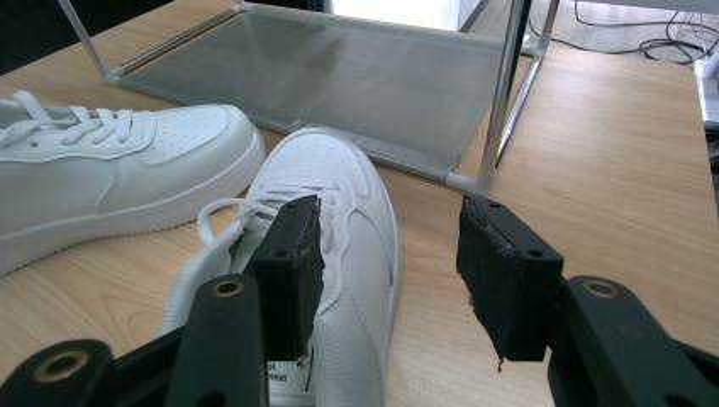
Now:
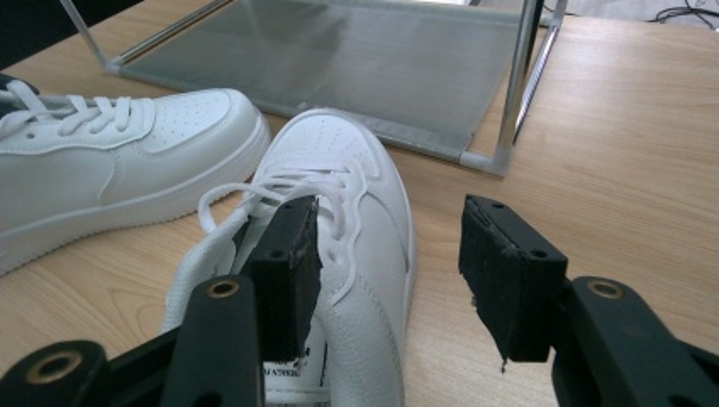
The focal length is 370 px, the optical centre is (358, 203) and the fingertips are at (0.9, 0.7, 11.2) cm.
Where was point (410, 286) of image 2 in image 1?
[394, 299]
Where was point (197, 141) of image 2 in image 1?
[195, 154]
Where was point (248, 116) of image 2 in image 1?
[245, 131]
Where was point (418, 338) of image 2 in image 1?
[400, 349]
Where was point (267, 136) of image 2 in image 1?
[262, 151]
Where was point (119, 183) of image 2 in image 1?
[117, 193]
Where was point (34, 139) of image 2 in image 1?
[38, 148]
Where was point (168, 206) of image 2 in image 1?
[164, 215]
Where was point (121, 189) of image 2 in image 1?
[119, 198]
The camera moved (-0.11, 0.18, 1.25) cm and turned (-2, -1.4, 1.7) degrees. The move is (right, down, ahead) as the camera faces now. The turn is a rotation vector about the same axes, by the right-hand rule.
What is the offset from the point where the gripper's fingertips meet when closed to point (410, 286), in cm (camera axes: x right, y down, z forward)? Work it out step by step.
Match in image 1: (394, 299)
Lens distortion: small
Corrected for the turn = (394, 299) rotated by (2, 1.4, -1.7) degrees = (405, 284)
Disparity in x = 405 - 410 = -5 px, too small to triangulate
Depth ≈ 21.3 cm
Right of the camera = (x - centre x) * depth / focal length = (410 - 358) * 21.3 / 370 = 3.0 cm
Down from the camera = (y - centre y) * depth / focal length = (286 - 203) * 21.3 / 370 = 4.8 cm
Offset = (right, down, depth) - fingertips = (3.0, 4.8, 21.3) - (0.9, 0.7, 11.2) = (2.1, 4.1, 10.1) cm
Would the fingertips close on that exact spot? no
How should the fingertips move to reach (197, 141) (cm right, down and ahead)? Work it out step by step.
Match in image 1: (195, 154)
Lens distortion: small
Corrected for the turn = (195, 154) rotated by (2, 1.4, -1.7) degrees = (203, 146)
Disparity in x = 203 - 197 = 6 px, too small to triangulate
Depth ≈ 26.2 cm
Right of the camera = (x - centre x) * depth / focal length = (197 - 358) * 26.2 / 370 = -11.4 cm
Down from the camera = (y - centre y) * depth / focal length = (141 - 203) * 26.2 / 370 = -4.4 cm
Offset = (right, down, depth) - fingertips = (-11.4, -4.4, 26.2) - (0.9, 0.7, 11.2) = (-12.3, -5.1, 15.0) cm
Would the fingertips close on that exact spot? no
